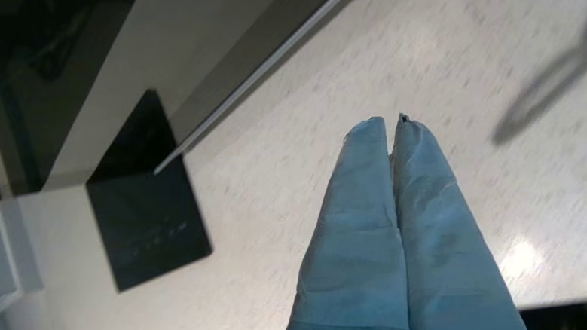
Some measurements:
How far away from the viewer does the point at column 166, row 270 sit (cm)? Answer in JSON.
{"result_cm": 60.8}
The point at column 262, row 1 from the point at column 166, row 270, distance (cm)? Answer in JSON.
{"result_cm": 41.7}
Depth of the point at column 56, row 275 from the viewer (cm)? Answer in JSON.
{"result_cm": 99.5}
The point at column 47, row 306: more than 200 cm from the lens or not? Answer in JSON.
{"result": false}
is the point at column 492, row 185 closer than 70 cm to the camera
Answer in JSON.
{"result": true}
